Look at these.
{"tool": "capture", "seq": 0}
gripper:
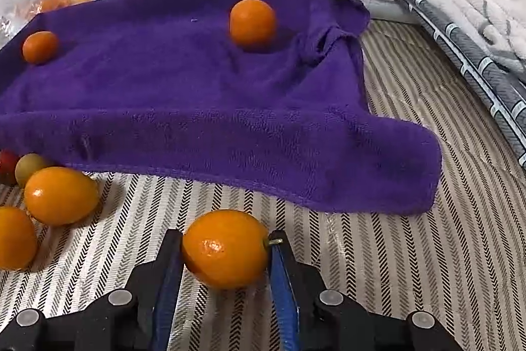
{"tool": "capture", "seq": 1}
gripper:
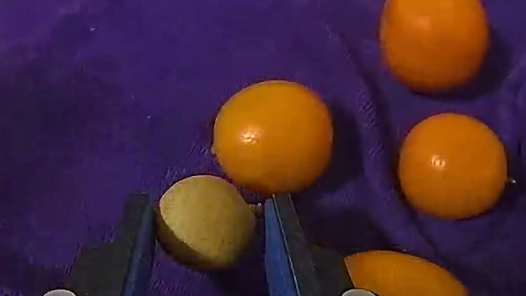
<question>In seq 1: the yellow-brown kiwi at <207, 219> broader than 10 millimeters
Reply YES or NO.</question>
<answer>YES.</answer>
